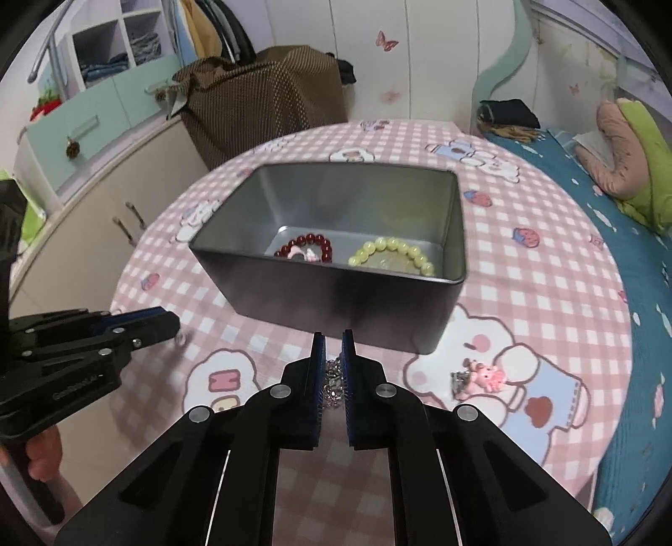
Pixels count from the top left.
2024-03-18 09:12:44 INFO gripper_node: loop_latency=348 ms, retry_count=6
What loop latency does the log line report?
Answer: The log line reports a loop latency of 348 ms.
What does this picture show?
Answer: A black gripper reaches over a round table with a pink checked cloth, where a grey metal box holds two beaded bracelets and small trinkets lie nearby, with another gripper at the left.
Distance from the surface at (x=196, y=414) to the grey metal tin at (x=336, y=294)? Report lengths in cm. A rough figure will do. Leave out the unit.
Answer: 8
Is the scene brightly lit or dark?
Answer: Fairly brightly lit
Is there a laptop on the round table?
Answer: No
